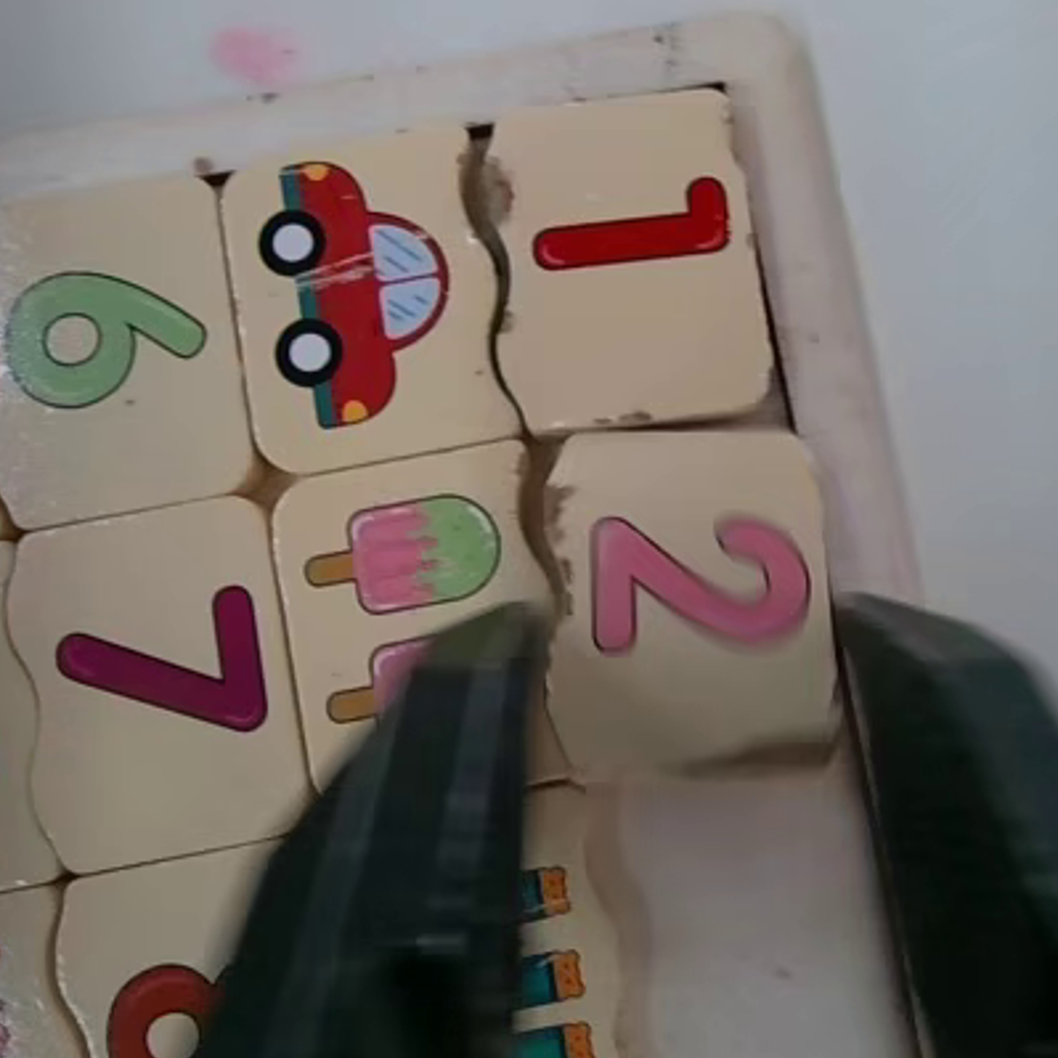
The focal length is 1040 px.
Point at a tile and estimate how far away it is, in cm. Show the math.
Position in the image: (99, 300)
Endpoints: (79, 191), (129, 510)
Apparent size = √((129 - 79)² + (510 - 191)²) = 323 px
Actual size ≈ 3.6 cm
Distance = focal length × actual size / apparent size = 1040 × 3.6 / 323 = 11.6 cm
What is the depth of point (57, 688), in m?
0.106
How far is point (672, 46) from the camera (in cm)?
11.1
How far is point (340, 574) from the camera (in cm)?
10.6
